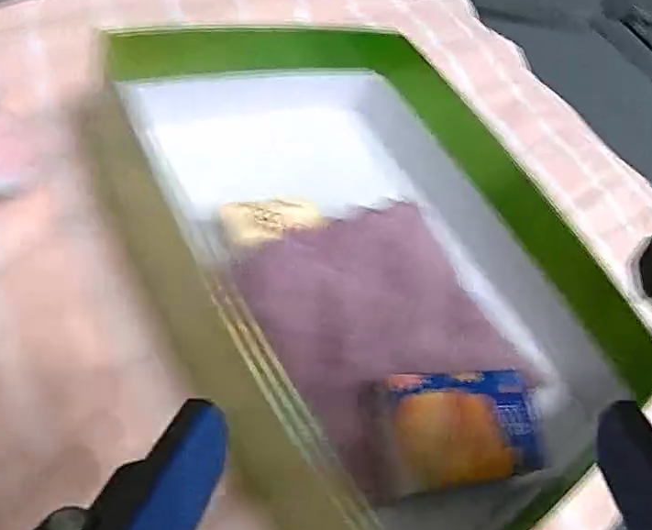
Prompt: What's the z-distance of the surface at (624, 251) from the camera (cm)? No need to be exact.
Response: 39

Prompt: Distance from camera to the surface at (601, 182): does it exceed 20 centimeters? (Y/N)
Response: Y.

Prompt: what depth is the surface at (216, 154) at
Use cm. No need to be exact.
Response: 31

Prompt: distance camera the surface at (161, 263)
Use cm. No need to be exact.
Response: 21

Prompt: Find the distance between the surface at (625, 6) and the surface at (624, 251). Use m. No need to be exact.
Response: 0.76

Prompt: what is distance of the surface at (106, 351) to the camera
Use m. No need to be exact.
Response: 0.22

